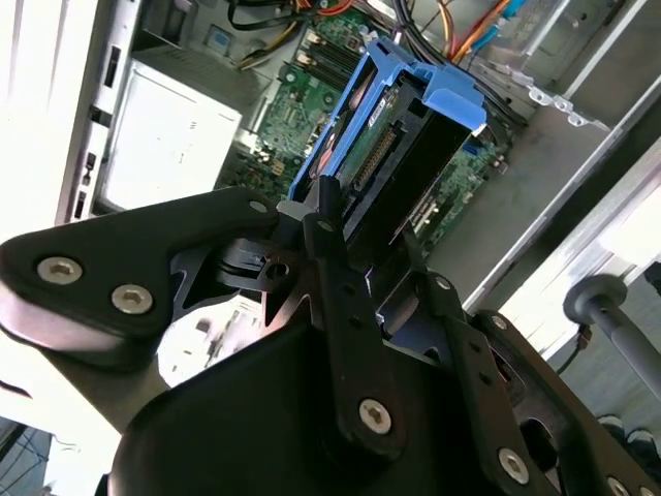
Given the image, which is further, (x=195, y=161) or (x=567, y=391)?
(x=195, y=161)

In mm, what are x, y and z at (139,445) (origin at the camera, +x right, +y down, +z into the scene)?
(-25, 27, 54)

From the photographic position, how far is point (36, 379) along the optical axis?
0.066 metres

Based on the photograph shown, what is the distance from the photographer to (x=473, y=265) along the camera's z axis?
399 millimetres

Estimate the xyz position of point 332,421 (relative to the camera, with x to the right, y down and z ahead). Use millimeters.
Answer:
(0, 27, 63)

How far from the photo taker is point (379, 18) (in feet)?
1.220

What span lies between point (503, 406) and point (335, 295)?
4.0 centimetres

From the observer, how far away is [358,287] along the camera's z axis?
95 mm

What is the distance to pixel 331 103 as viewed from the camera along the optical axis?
41.6cm

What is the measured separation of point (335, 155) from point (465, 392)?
0.354 feet

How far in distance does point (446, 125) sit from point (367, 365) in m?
0.082

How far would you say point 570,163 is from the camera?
1.056 ft

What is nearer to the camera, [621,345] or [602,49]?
[602,49]

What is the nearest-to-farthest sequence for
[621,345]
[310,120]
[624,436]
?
[310,120] → [621,345] → [624,436]

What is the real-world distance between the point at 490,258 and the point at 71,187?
1.151ft

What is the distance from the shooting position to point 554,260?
1.723 feet

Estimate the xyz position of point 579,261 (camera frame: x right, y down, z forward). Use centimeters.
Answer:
(32.4, 2.1, 52.4)

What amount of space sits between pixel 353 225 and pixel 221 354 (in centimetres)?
52.5

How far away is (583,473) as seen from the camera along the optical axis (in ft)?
0.265

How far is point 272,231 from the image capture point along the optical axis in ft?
0.368

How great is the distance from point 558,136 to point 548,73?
8.9 centimetres

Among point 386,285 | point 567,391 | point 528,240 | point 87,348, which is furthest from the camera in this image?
point 528,240

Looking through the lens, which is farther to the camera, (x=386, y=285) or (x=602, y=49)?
(x=602, y=49)
